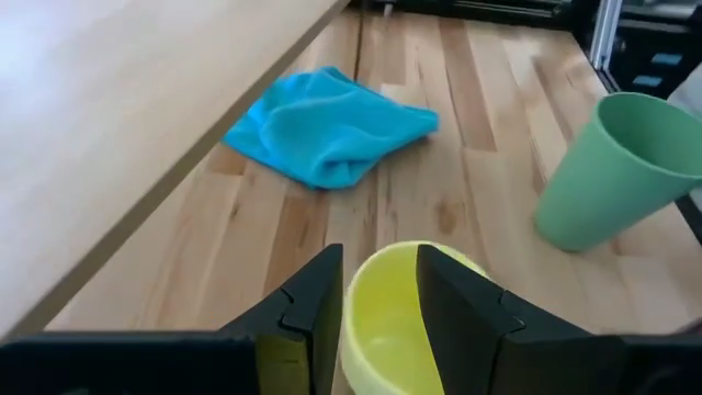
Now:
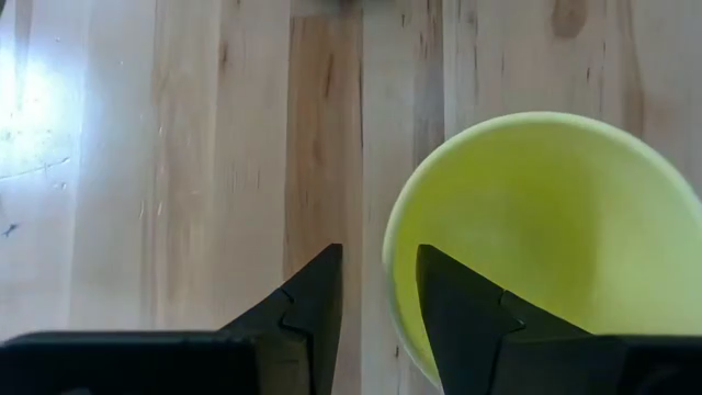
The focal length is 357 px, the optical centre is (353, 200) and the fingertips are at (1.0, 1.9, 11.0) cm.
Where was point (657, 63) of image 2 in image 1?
[495, 254]
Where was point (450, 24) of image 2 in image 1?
[381, 216]
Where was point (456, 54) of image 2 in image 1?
[384, 233]
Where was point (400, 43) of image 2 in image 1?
[351, 222]
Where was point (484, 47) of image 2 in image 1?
[400, 231]
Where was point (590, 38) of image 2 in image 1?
[459, 236]
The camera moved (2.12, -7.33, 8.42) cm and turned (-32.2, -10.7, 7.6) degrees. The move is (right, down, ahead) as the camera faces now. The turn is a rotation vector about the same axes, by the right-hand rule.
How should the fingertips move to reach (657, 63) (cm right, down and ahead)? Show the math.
Match in image 1: (495, 254)
Lens distortion: small
With the camera's turn undone = (495, 254) rotated by (32.2, 10.7, -7.6) degrees = (593, 8)
Parallax in x = 593 - 657 = -64 px
Pixels from centre = 593 - 353 = 240 px
Depth = (focal length × move right - pixels from centre × move ahead) / parallax = (357 × 2.12 - 240 × 8.42) / (-64) = (756.84 - 2020.8) / (-64) = -1263.96 / (-64) = 19.7 cm
Right of the camera ≈ 17.0 cm
Down from the camera ≈ -7.7 cm
From the fingertips = (right, down, depth) - fingertips = (17.0, -7.7, 19.7) - (1.0, 1.9, 11.0) = (16.0, -9.6, 8.7) cm
Between the fingers? no
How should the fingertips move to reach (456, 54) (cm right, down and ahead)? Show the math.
Match in image 1: (384, 233)
Lens distortion: small
With the camera's turn undone = (384, 233) rotated by (32.2, 10.7, -7.6) degrees = (453, 5)
Parallax in y = 5 - 54 = -49 px
Pixels from centre = 5 - 200 = -195 px
Depth = (focal length × move down - pixels from centre × move ahead) / parallax = (357 × (-7.33) - (-195) × 8.42) / (-49) = (-2616.81 - (-1641.9)) / (-49) = -974.91 / (-49) = 19.9 cm
Right of the camera = (x - centre x) × depth / focal length = (456 - 353) × 19.9 / 357 = 5.7 cm
Down from the camera = (y - centre y) × depth / focal length = (54 - 200) × 19.9 / 357 = -8.1 cm
From the fingertips = (right, down, depth) - fingertips = (5.7, -8.1, 19.9) - (1.0, 1.9, 11.0) = (4.7, -10.0, 8.9) cm
Between the fingers? no
